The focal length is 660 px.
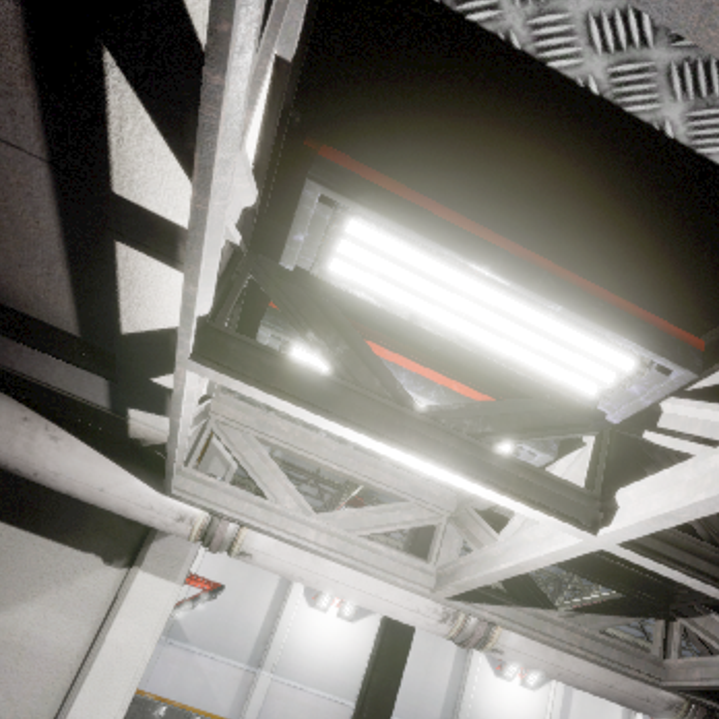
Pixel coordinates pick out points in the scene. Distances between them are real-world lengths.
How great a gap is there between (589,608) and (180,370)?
376 centimetres

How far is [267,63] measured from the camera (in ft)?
6.04

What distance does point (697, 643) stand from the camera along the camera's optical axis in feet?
16.3

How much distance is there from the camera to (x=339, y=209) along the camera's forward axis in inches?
92.9

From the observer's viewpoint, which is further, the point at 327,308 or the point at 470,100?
the point at 327,308

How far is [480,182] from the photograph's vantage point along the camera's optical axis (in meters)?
2.52

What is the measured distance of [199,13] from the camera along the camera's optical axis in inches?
73.9

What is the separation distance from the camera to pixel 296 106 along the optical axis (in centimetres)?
253

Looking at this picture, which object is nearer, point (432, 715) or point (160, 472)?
point (160, 472)

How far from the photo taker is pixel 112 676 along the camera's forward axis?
6.48 metres

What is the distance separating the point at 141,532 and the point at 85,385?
3.53 metres

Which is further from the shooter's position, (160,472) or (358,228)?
(160,472)

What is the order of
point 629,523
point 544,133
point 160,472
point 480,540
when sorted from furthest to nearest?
point 160,472 → point 480,540 → point 629,523 → point 544,133

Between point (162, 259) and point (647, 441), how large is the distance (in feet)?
7.49

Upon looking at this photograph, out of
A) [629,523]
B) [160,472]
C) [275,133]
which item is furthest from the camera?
[160,472]

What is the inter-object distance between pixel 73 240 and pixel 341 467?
2.34 metres

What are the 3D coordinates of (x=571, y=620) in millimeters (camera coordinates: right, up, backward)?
(1623, -2002, -4784)

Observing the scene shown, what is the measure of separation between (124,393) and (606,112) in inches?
129

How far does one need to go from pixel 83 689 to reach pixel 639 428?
6002mm

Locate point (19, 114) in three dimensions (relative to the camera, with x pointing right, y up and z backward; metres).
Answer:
(-1.28, 0.92, -2.72)

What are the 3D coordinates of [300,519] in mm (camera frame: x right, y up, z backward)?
(-397, -1124, -4534)

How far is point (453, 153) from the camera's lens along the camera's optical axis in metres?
2.46

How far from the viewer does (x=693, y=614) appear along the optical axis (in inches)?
189
